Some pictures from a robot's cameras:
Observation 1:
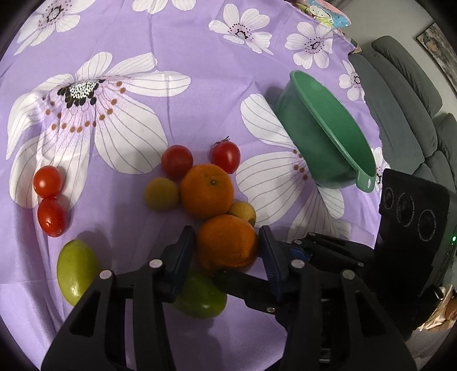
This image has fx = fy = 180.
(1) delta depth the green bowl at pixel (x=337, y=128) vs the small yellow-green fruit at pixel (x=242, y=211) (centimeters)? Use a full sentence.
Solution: Subtracting the depth of the small yellow-green fruit at pixel (x=242, y=211) from that of the green bowl at pixel (x=337, y=128) gives 15.3cm.
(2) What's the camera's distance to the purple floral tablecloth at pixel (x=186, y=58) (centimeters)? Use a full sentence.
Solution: The purple floral tablecloth at pixel (x=186, y=58) appears at a camera distance of 22.2cm.
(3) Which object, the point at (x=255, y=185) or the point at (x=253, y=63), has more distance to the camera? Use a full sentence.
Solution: In this photo, of the point at (x=255, y=185) and the point at (x=253, y=63), the more distant one is the point at (x=253, y=63).
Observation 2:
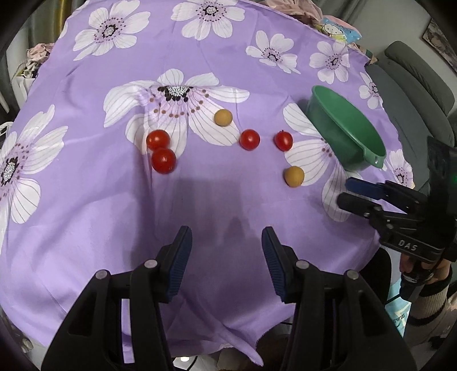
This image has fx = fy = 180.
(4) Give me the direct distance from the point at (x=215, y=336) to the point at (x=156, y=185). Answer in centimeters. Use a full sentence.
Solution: Measured in 3D, the distance from the point at (x=215, y=336) to the point at (x=156, y=185) is 15.2cm.
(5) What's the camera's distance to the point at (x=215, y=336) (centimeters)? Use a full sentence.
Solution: From where the picture was taken, the point at (x=215, y=336) is about 10.1cm away.
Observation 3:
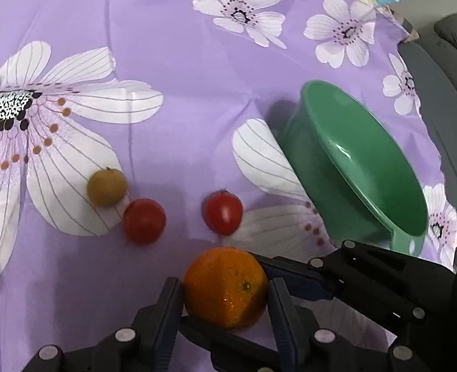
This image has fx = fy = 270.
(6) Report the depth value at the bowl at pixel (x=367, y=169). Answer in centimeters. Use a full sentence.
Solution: The bowl at pixel (x=367, y=169) appears at a camera distance of 33.9cm.
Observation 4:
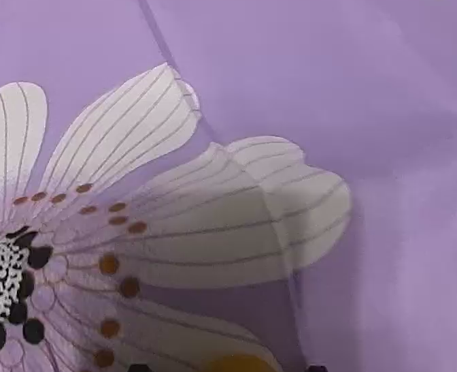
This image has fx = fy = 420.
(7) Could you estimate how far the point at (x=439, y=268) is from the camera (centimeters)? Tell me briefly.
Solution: The point at (x=439, y=268) appears at a camera distance of 13.5cm.
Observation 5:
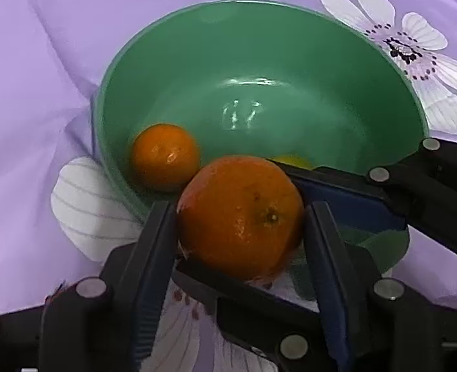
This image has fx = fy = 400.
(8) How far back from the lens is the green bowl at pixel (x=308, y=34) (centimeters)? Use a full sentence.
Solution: From the look of it, the green bowl at pixel (x=308, y=34) is 28.2cm from the camera.
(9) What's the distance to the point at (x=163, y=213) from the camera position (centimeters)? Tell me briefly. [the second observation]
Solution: The camera depth at the point at (x=163, y=213) is 15.6cm.
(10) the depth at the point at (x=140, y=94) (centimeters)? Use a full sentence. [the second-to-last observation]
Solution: The distance from the camera to the point at (x=140, y=94) is 19.3cm.
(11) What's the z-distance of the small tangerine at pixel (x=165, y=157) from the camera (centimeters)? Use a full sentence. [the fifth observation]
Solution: The camera is separated from the small tangerine at pixel (x=165, y=157) by 24.4cm.
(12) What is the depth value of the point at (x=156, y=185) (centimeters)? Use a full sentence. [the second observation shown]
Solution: The estimated depth of the point at (x=156, y=185) from the camera is 16.8cm.
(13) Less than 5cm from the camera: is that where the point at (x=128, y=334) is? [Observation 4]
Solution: no
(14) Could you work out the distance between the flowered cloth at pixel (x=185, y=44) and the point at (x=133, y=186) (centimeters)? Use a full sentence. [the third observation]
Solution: Between the flowered cloth at pixel (x=185, y=44) and the point at (x=133, y=186), the distance is 23.1cm.
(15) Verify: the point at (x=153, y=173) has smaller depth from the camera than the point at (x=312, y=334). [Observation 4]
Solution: no
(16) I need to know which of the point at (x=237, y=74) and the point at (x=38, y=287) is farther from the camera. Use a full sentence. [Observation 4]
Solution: Of the pair the point at (x=237, y=74) and the point at (x=38, y=287), the one farther out is the point at (x=237, y=74).
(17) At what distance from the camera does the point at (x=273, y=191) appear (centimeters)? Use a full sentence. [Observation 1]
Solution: From where the picture was taken, the point at (x=273, y=191) is about 18.1cm away.
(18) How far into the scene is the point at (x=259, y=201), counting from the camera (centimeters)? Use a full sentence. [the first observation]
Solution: The z-distance from the camera to the point at (x=259, y=201) is 17.4cm.
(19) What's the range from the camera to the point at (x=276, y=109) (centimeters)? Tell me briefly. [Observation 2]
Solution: From the lens, the point at (x=276, y=109) is about 27.9cm away.
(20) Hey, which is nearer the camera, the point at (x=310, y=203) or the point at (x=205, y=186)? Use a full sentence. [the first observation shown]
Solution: Between the point at (x=205, y=186) and the point at (x=310, y=203), the nearer to the camera turns out to be the point at (x=205, y=186).
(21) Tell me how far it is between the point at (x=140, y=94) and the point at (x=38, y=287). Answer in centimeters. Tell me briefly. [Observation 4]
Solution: Straight-line distance, the point at (x=140, y=94) to the point at (x=38, y=287): 11.4cm.
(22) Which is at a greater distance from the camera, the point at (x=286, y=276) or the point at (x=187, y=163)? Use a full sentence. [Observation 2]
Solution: Given the point at (x=286, y=276) and the point at (x=187, y=163), the farther one from the lens is the point at (x=187, y=163).
